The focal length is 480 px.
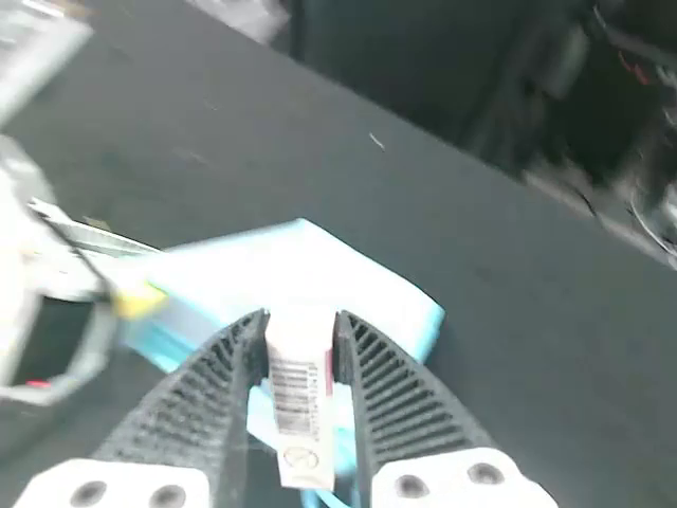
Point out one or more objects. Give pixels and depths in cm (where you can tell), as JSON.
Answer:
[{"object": "pouch", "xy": [316, 265]}, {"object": "white glue stick", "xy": [299, 380], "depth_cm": 12.4}]

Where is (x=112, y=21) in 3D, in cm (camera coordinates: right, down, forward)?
(-24.7, -25.6, 54.2)

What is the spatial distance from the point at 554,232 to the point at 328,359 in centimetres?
36.1

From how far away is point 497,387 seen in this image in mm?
330

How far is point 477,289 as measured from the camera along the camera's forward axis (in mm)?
376

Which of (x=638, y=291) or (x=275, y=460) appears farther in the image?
(x=638, y=291)

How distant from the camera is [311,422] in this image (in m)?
0.132

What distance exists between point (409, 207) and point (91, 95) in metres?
0.321

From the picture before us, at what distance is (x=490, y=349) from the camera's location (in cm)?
34.7

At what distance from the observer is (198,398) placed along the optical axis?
0.306ft

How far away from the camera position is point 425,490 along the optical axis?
0.075 m

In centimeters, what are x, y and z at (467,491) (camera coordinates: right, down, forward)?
(2.0, 3.7, 7.3)

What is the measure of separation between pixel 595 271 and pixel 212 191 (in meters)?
0.326

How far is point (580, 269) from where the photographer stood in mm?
399

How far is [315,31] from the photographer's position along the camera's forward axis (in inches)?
28.32

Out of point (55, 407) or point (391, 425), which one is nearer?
point (391, 425)

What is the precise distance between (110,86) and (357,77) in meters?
0.383

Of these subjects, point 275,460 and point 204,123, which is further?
point 204,123
